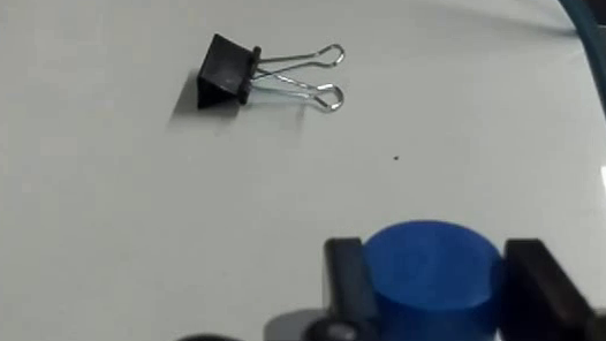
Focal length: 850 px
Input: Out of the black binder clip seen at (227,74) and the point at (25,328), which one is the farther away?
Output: the black binder clip seen at (227,74)
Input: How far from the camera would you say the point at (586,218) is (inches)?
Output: 11.4in
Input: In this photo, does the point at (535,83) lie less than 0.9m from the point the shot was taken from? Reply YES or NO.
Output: YES
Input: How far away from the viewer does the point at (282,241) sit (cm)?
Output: 27.2cm
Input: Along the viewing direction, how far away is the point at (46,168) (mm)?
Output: 296mm
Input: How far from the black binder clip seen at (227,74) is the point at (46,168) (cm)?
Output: 7.9cm
